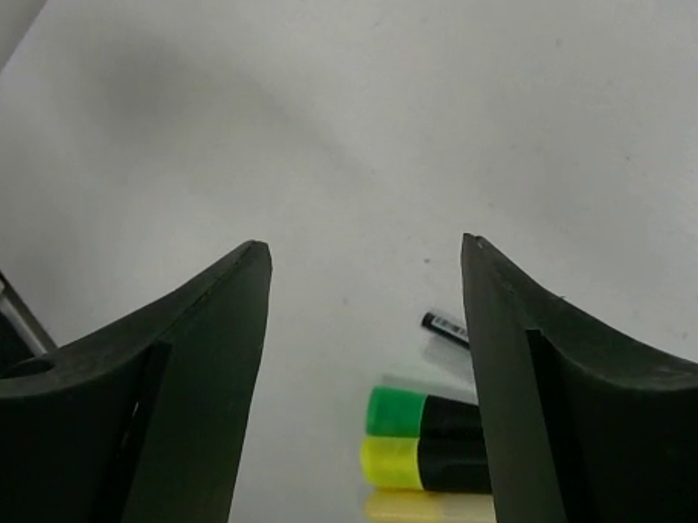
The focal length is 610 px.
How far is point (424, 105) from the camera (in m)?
0.38
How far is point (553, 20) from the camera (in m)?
0.36
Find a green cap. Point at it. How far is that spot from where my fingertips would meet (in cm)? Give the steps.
Where the fingertips would meet: pixel (365, 251), depth ≈ 14.9 cm
Green cap: pixel (395, 410), depth ≈ 31.7 cm
Ahead = object depth - fingertip depth = 31.7 - 14.9 = 16.8 cm
Right of the fingertips ≈ 1.0 cm
Down from the fingertips ≈ 10.5 cm
Straight-line distance = √(ahead² + right² + down²) = √(16.8² + 1.0² + 10.5²) = 19.8 cm
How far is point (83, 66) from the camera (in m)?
0.52
